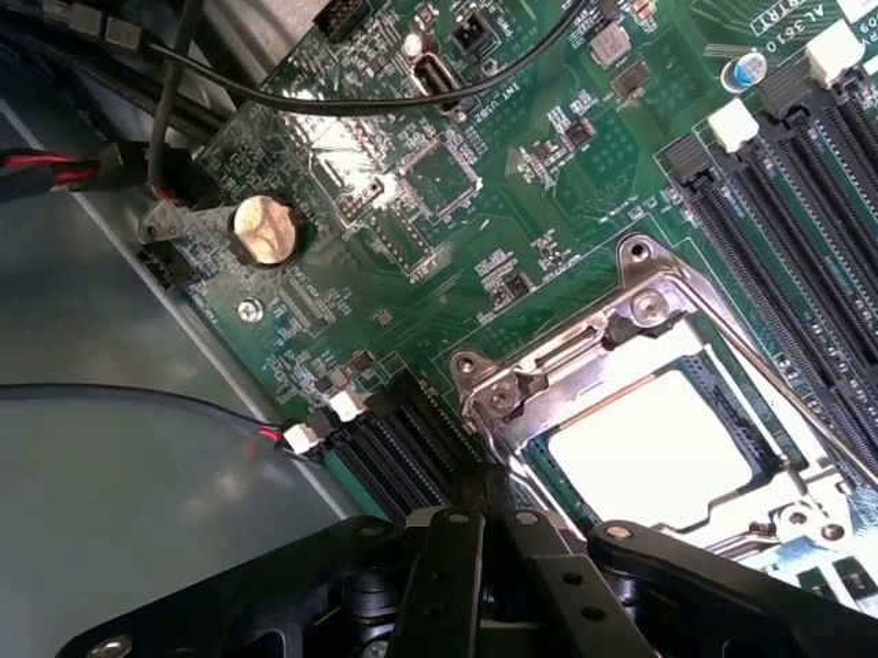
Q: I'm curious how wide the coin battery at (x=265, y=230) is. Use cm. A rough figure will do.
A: 2 centimeters
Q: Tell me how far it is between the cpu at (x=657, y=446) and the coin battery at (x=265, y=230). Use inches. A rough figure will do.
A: 5 inches
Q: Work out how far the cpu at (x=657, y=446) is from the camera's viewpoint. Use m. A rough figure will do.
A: 0.14 meters
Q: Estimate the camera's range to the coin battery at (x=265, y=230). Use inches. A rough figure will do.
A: 6 inches
